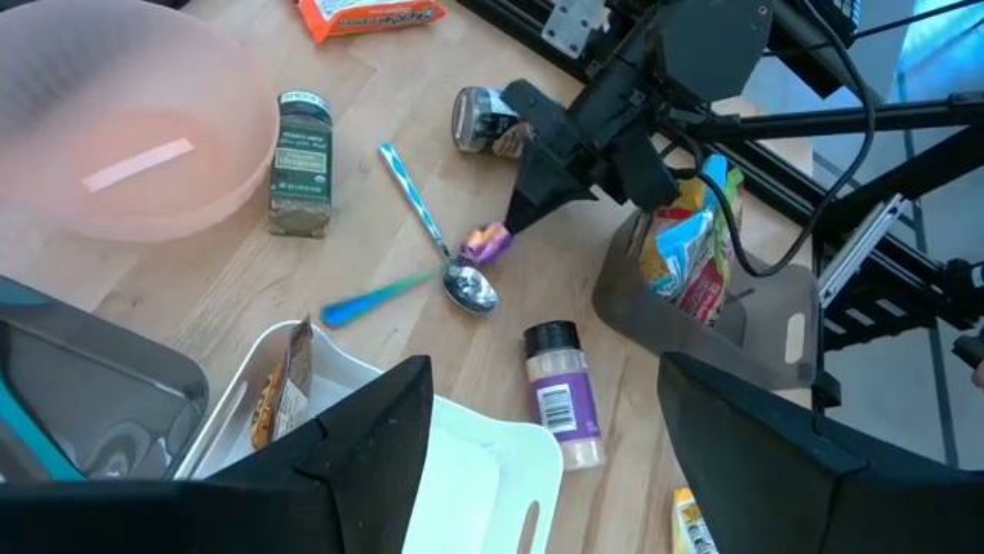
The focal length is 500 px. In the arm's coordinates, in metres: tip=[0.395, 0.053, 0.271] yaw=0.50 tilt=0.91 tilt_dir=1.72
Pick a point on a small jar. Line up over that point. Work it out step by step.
Small jar: pixel (555, 356)
Spot straight below the gripper: (346, 487)
Error right in the image ~ 0.136 m
Error up in the image ~ 0.095 m
Image right, in the arm's axes = (cos(yaw), sin(yaw)) = (cos(0.50), sin(0.50)) = (0.878, 0.479)
Image up, in the arm's axes = (-sin(yaw), cos(yaw)) = (-0.479, 0.878)
Move = error right * image right + error up * image up = 0.136 * (0.878, 0.479) + 0.095 * (-0.479, 0.878) = (0.074, 0.149) m
New position = tip + move = (0.395, 0.053) + (0.074, 0.149) = (0.469, 0.202) m
Distance to move = sqrt(0.074**2 + 0.149**2) = 0.166 m
Lined up before moving (within 0.02 m)? 0.166 >= 0.02, so no
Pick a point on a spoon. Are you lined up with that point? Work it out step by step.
Spoon: pixel (469, 290)
Spot straight below the gripper: (346, 487)
Error right in the image ~ 0.073 m
Error up in the image ~ 0.149 m
Image right, in the arm's axes = (cos(yaw), sin(yaw)) = (cos(0.50), sin(0.50)) = (0.878, 0.479)
Image up, in the arm's axes = (-sin(yaw), cos(yaw)) = (-0.479, 0.878)
Move = error right * image right + error up * image up = 0.073 * (0.878, 0.479) + 0.149 * (-0.479, 0.878) = (-0.007, 0.166) m
New position = tip + move = (0.395, 0.053) + (-0.007, 0.166) = (0.388, 0.219) m
Distance to move = sqrt((-0.007)**2 + 0.166**2) = 0.166 m
Lined up (within 0.02 m)? 0.166 >= 0.02, so no
